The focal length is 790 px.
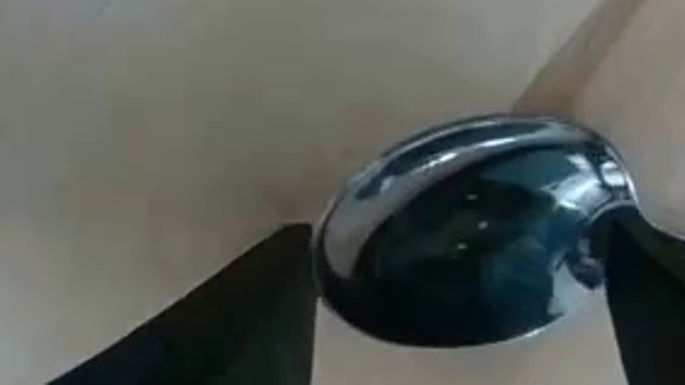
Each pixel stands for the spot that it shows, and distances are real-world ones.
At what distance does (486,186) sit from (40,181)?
0.057 meters

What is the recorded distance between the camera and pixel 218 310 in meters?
0.079

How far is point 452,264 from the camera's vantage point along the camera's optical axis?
10.3cm

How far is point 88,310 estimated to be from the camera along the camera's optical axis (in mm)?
109

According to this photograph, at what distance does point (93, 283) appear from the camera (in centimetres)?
10.8

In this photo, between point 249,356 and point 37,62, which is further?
point 37,62

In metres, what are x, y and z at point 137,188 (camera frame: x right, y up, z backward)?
(-0.026, 0.001, -0.104)

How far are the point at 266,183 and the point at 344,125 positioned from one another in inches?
0.51

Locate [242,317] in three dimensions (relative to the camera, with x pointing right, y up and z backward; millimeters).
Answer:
(-9, -12, -77)

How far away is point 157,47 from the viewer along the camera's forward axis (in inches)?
3.86

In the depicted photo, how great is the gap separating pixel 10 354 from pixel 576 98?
3.29 inches

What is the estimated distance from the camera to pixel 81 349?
4.36 inches

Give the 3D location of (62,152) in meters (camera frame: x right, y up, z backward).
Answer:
(-0.035, 0.005, -0.101)

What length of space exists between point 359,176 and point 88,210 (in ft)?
0.115

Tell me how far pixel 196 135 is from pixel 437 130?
31mm

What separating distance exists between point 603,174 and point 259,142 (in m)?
0.046

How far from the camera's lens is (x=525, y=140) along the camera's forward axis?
0.101 metres

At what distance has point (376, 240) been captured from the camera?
10.2 centimetres

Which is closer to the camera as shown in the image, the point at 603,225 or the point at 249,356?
the point at 249,356

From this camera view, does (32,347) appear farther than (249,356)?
Yes

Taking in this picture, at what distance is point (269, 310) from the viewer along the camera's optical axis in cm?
8.0
